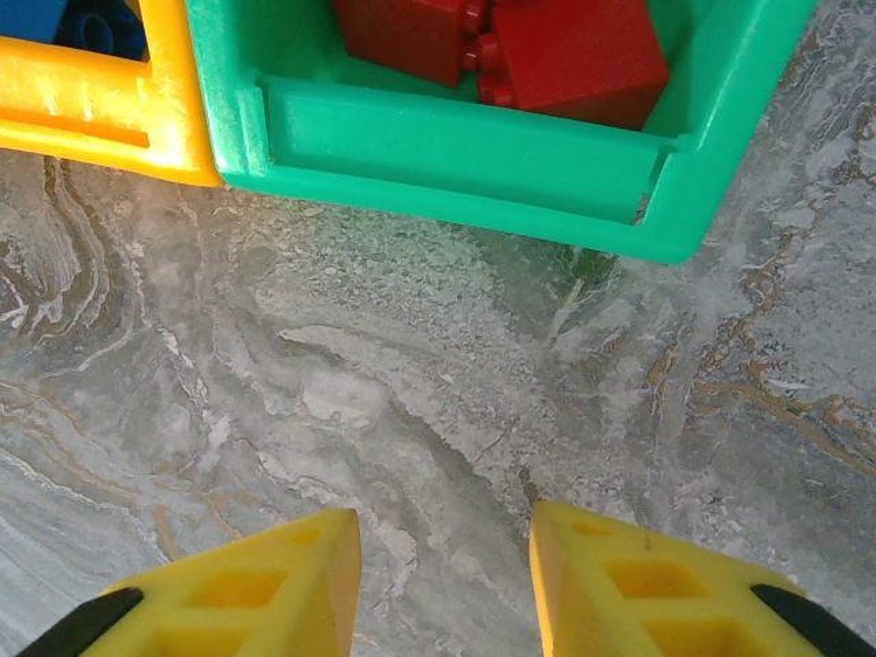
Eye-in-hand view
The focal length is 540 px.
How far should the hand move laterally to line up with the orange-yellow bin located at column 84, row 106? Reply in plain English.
That's 9.1 centimeters left.

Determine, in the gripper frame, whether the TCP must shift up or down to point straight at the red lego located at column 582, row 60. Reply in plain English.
It's up in the gripper's frame.

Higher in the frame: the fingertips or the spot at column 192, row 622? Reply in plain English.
The fingertips are higher in the frame.

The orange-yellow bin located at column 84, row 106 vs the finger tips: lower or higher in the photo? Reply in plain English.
The orange-yellow bin located at column 84, row 106 is higher in the photo.

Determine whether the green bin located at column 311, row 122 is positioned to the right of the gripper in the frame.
No

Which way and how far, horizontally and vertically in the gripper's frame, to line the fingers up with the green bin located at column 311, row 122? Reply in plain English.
You'd move 3.1 centimeters left and 6.2 centimeters up.

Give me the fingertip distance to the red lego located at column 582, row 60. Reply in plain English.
I estimate 11.5 centimeters.

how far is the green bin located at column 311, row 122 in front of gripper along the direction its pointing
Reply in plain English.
Something like 6.5 centimeters.

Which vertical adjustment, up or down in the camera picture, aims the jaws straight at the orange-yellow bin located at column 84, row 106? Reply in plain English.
Up, toward the orange-yellow bin located at column 84, row 106.

